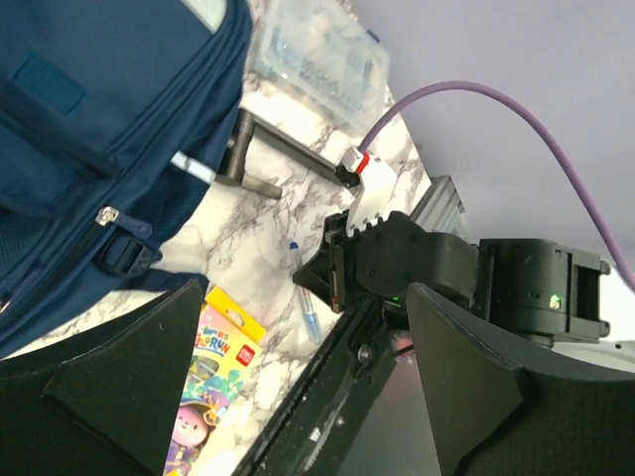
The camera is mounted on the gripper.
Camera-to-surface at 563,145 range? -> 60.1 cm
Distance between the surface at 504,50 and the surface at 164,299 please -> 61.3 cm
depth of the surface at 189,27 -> 28.4 cm
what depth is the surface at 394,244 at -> 27.9 cm
